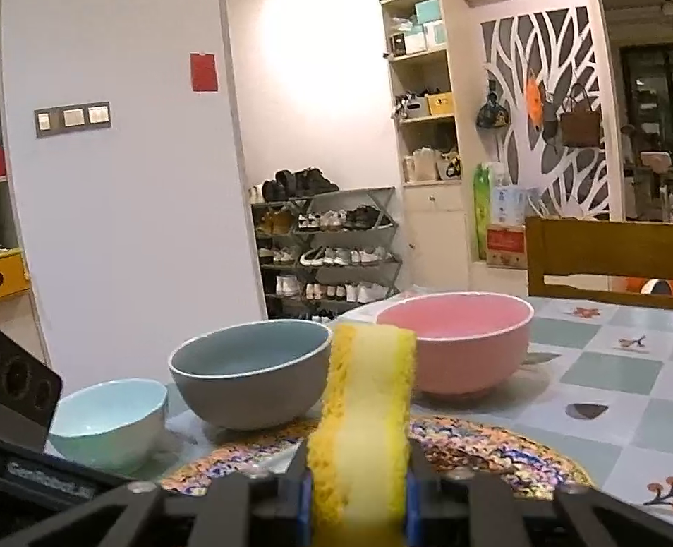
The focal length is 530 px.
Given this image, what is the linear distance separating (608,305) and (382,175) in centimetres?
239.9

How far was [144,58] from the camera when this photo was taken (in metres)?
1.614

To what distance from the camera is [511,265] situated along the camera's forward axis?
2629mm

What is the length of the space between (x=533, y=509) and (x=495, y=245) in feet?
8.938

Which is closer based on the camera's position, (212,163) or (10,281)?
(10,281)

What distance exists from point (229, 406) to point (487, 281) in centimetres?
247.7

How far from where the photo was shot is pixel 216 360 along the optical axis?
53.3cm

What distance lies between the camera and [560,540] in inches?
3.01

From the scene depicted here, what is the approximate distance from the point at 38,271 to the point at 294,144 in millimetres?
2165

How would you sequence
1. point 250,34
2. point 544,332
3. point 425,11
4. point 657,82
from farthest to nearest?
point 657,82, point 250,34, point 425,11, point 544,332

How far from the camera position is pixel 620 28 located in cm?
418.6

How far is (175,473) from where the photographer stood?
1.322ft

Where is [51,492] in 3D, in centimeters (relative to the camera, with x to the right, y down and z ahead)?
(-9.9, 7.2, 15.1)

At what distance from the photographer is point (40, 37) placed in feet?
4.407

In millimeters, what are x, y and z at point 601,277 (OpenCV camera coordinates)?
(458, -1, 834)

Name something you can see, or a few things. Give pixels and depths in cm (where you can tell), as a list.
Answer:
- grey bowl [250,370]
- pink bowl [452,349]: 44.3 cm
- small pale blue bowl [109,427]
- upright sponge [366,427]: 11.7 cm

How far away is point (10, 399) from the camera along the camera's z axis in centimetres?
22.1

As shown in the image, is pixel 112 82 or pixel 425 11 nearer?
pixel 112 82
